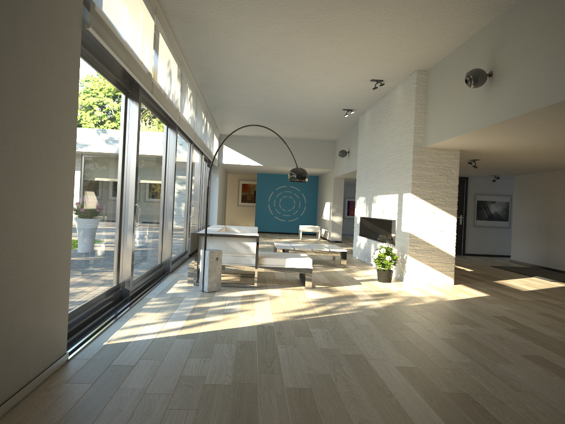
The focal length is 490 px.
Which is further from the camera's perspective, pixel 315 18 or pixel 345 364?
pixel 315 18

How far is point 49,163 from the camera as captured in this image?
2.64 meters

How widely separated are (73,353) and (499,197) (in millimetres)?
11367

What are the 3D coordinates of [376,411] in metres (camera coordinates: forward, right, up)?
(2.49, 0.48, -1.04)

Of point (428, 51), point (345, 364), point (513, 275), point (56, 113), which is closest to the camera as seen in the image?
point (56, 113)

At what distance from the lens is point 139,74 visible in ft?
14.5

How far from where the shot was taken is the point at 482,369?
325 cm

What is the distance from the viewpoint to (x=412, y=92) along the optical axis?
711cm

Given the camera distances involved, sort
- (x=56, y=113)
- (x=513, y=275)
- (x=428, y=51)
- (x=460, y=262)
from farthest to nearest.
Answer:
(x=460, y=262) > (x=513, y=275) > (x=428, y=51) > (x=56, y=113)

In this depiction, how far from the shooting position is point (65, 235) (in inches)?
115

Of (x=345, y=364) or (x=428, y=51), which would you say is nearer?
(x=345, y=364)

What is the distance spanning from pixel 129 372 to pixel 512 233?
33.4 feet

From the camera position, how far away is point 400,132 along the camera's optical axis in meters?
7.62

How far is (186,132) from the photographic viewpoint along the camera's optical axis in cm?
766

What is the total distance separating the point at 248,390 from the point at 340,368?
0.71 metres

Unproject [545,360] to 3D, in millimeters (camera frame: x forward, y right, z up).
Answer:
(3503, 1883, -1110)

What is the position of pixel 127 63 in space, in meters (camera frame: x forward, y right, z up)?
(4.02, -1.27, 1.17)

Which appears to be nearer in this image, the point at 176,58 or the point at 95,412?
the point at 95,412

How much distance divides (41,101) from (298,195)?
618 inches

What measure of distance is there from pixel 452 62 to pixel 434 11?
1.33 metres

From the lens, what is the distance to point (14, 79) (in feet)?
7.26

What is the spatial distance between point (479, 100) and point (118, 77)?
12.3 feet

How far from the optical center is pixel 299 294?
5705mm
